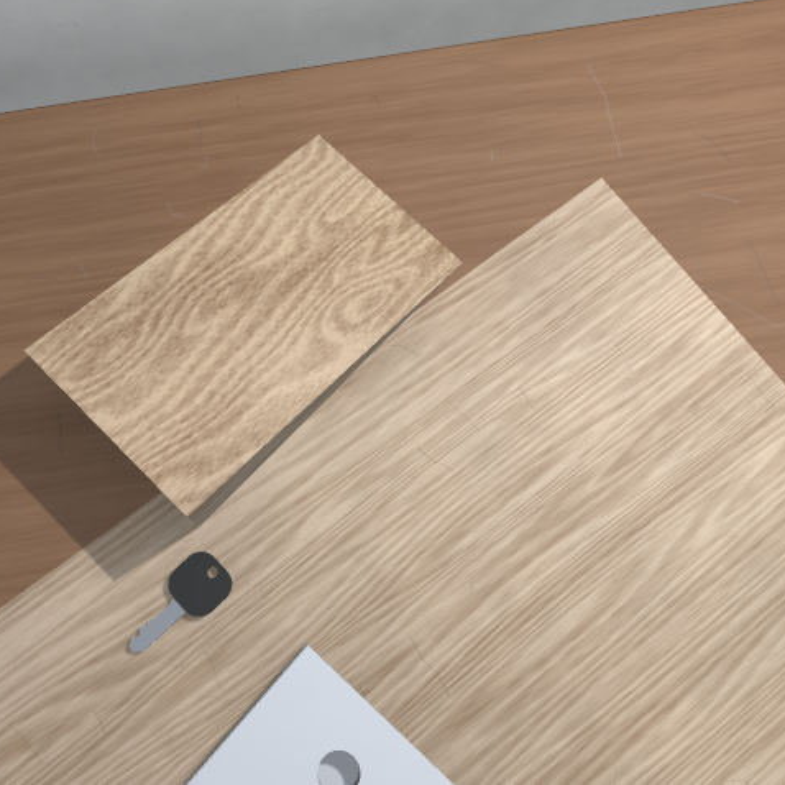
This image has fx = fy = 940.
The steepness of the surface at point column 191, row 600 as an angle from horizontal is 1 degree.
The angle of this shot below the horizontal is 76 degrees.
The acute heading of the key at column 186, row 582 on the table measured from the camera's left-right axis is 44 degrees.
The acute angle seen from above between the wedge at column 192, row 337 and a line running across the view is 47 degrees.
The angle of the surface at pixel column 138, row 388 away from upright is 75 degrees.
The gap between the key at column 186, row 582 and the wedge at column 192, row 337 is 0.9 cm.
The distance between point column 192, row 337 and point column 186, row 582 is 8.7 cm.
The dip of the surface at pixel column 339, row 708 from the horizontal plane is 0 degrees.
